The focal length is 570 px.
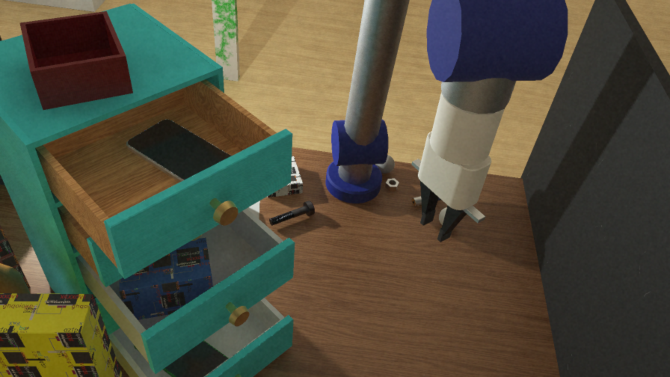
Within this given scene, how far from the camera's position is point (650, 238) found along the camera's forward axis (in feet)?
2.391

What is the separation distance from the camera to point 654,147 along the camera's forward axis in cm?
75.0

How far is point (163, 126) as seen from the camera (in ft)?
2.448

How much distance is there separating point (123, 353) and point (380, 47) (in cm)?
62.2

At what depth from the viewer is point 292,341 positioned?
93.1 centimetres

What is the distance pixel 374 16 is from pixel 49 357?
651 mm

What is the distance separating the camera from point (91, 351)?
0.638m

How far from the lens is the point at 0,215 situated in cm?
110.5

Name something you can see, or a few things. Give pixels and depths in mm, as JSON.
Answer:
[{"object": "phone", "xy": [175, 149], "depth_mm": 715}, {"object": "box", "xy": [168, 281], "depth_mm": 715}, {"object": "bolt", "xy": [294, 213], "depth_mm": 1142}, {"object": "tray", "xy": [73, 47], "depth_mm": 702}]

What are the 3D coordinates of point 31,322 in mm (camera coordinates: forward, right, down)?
(606, -324, 144)

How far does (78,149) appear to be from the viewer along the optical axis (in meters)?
0.713

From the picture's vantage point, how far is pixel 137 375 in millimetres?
817

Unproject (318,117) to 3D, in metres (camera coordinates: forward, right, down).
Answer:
(2.651, -0.075, -0.331)

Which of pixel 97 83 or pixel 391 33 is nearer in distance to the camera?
pixel 97 83

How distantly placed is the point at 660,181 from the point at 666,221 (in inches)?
2.24

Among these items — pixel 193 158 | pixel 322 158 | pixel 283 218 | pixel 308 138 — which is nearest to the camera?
pixel 193 158

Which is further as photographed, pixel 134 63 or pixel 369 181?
pixel 369 181

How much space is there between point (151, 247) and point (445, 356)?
0.579 metres
